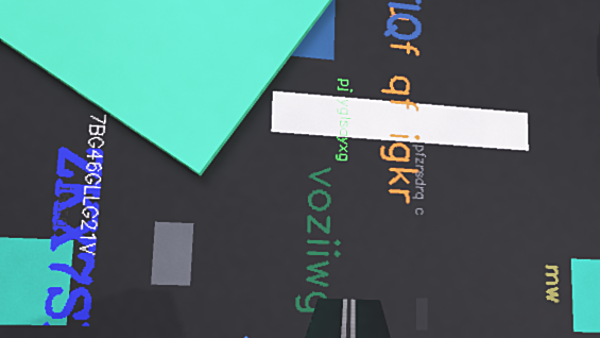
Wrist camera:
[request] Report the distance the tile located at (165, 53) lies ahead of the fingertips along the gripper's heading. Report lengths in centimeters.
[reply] 10.0 centimeters
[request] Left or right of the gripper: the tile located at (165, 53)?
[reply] left
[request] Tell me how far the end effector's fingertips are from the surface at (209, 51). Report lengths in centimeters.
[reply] 14.4 centimeters
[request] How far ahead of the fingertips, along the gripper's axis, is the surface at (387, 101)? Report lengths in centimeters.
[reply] 11.7 centimeters
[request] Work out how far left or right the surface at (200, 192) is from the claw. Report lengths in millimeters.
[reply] left 63 millimeters
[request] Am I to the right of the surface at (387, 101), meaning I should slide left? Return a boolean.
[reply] false
